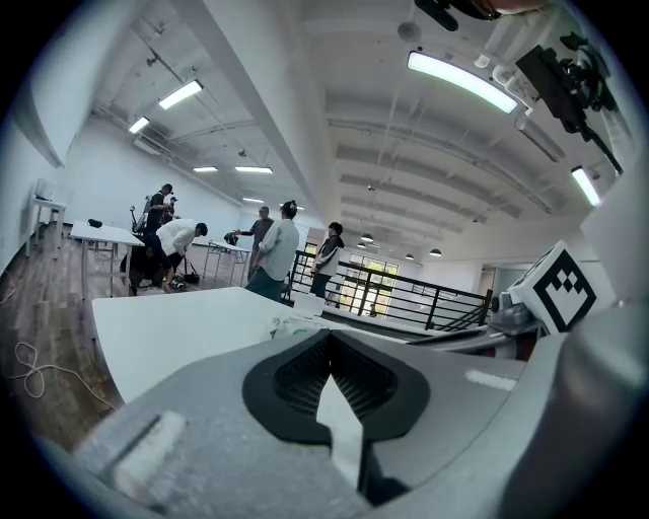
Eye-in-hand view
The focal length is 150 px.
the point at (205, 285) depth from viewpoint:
2.21 m
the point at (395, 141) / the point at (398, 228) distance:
3.57 m
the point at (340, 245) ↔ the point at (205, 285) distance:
2.39 m
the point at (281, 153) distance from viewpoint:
1.64 m
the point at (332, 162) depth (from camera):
3.26 m
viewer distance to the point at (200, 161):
3.94 m
